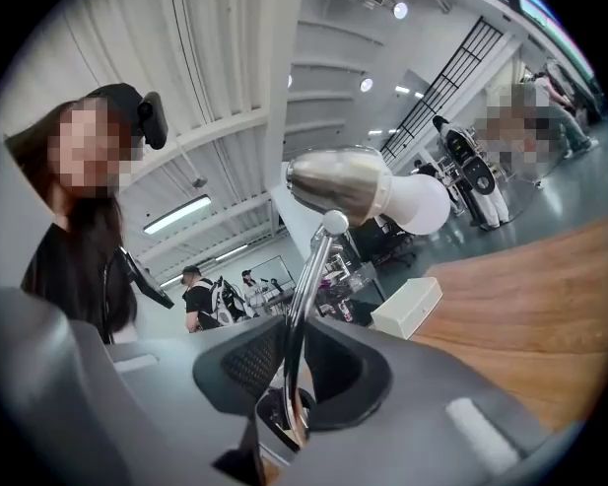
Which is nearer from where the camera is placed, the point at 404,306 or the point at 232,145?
the point at 404,306

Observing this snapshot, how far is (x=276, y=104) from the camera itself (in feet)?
4.227

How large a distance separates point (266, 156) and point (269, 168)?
0.273m

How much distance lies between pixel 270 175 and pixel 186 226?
222.2 cm

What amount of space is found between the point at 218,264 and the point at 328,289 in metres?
4.728

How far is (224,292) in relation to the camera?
1.282 metres

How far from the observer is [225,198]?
2.780m

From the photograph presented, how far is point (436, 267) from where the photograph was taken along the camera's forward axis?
0.651 m

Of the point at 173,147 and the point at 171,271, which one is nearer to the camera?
the point at 173,147

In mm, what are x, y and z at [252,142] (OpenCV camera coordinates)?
(-760, -1509, 1913)

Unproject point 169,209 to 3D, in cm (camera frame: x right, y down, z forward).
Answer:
(-238.0, -60.0, 206.9)

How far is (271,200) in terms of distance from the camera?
342.7cm

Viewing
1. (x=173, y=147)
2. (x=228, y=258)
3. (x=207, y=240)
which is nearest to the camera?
(x=173, y=147)

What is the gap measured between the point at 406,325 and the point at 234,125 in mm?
2168

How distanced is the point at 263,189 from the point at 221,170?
123.1cm

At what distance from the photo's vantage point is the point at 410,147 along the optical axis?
4.508m

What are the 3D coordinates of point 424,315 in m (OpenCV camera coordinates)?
(0.411, 0.248, 0.399)

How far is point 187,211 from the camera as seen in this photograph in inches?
76.37

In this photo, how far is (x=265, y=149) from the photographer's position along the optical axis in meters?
1.955

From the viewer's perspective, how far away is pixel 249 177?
2.624 metres

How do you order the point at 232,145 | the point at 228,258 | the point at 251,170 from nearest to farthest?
the point at 232,145 < the point at 251,170 < the point at 228,258

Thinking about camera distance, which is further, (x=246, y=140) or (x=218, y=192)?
(x=218, y=192)

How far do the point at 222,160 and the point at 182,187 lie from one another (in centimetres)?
77.9
